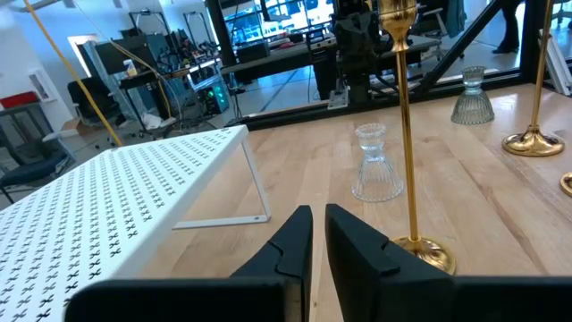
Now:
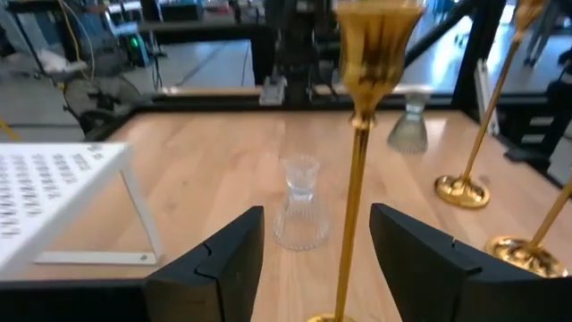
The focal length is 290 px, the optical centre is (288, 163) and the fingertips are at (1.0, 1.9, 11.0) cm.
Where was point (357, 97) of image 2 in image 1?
[393, 31]
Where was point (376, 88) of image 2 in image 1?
[402, 22]
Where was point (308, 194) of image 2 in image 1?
[380, 156]
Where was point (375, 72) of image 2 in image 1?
[399, 10]
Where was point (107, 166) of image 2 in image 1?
[235, 138]
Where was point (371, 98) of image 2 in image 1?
[401, 29]
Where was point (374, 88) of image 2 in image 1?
[401, 22]
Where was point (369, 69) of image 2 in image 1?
[396, 8]
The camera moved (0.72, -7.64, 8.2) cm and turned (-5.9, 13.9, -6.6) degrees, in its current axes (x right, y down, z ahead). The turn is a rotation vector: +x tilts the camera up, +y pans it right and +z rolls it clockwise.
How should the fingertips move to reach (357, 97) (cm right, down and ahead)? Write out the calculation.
In image 1: (393, 31)
Lens distortion: small
Corrected for the turn = (393, 31) rotated by (5.9, -13.9, 6.6) degrees = (337, 12)
Parallax in y = 12 - 97 = -85 px
Pixels from centre = 12 - 163 = -151 px
Depth = (focal length * move down - pixels from centre * move ahead) / parallax = (290 * (-7.64) - (-151) * 8.2) / (-85) = (-2215.6 - (-1238.2)) / (-85) = -977.4 / (-85) = 11.5 cm
Right of the camera = (x - centre x) * depth / focal length = (357 - 288) * 11.5 / 290 = 2.7 cm
Down from the camera = (y - centre y) * depth / focal length = (97 - 163) * 11.5 / 290 = -2.6 cm
From the fingertips = (right, down, depth) - fingertips = (2.7, -2.6, 11.5) - (1.0, 1.9, 11.0) = (1.7, -4.5, 0.5) cm
If I closed now, would that point be between the fingertips? no
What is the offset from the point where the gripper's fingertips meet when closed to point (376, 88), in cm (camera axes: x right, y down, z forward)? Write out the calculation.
In image 1: (402, 22)
Lens distortion: small
Corrected for the turn = (402, 22) rotated by (5.9, -13.9, 6.6) degrees = (347, 5)
Parallax in y = 5 - 88 = -83 px
Pixels from centre = 5 - 163 = -158 px
Depth = (focal length * move down - pixels from centre * move ahead) / parallax = (290 * (-7.64) - (-158) * 8.2) / (-83) = (-2215.6 - (-1295.6)) / (-83) = -920 / (-83) = 11.1 cm
Right of the camera = (x - centre x) * depth / focal length = (376 - 288) * 11.1 / 290 = 3.4 cm
Down from the camera = (y - centre y) * depth / focal length = (88 - 163) * 11.1 / 290 = -2.9 cm
From the fingertips = (right, down, depth) - fingertips = (3.4, -2.9, 11.1) - (1.0, 1.9, 11.0) = (2.4, -4.8, 0.1) cm
If I closed now, would that point be between the fingertips? no
